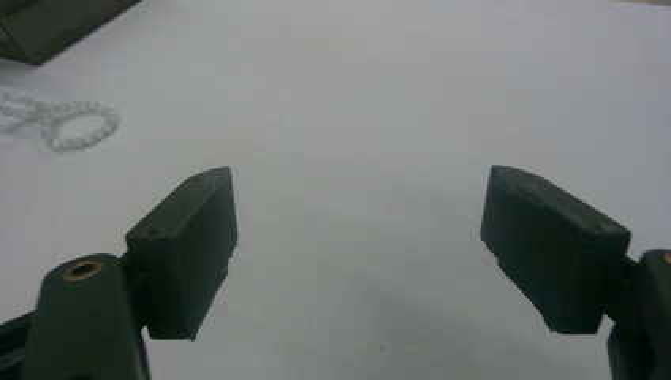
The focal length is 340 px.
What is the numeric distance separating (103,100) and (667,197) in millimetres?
334

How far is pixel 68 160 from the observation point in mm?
195

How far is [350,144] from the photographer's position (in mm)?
199

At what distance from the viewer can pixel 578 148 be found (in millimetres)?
194

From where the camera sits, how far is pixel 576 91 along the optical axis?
22.8 cm

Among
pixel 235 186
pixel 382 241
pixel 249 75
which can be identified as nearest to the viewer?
pixel 382 241

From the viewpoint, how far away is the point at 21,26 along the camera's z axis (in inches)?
9.48

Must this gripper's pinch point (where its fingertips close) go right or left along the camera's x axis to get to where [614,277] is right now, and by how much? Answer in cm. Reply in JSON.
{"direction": "right", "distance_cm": 4.8}

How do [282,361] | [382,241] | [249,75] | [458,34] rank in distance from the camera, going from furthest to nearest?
[458,34] → [249,75] → [382,241] → [282,361]

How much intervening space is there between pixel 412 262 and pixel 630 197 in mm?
120

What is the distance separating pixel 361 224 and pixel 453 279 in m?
0.047

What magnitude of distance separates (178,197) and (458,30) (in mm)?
274

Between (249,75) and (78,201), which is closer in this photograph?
(78,201)

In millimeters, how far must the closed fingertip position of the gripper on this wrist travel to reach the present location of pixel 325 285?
48

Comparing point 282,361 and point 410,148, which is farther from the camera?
point 410,148

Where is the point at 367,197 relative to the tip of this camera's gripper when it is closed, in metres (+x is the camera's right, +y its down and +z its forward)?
(0.008, -0.005, 0.062)

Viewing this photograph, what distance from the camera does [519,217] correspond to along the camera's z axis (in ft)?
0.279

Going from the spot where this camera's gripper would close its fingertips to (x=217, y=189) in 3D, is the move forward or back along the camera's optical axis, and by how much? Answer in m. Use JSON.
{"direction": "back", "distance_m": 0.026}

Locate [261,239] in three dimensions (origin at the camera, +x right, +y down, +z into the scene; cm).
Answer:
(-3.4, 2.3, 16.0)

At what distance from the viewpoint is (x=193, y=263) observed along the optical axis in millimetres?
74

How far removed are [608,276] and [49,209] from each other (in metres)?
0.226

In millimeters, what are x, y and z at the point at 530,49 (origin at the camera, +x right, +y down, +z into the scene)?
(150, -108, 260)

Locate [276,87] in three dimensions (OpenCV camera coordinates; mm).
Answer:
(-39, -70, 234)

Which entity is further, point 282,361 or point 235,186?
point 235,186

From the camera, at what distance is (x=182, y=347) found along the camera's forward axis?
131 millimetres

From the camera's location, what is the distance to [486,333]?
0.132 metres

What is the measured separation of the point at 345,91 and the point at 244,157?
8.4 cm
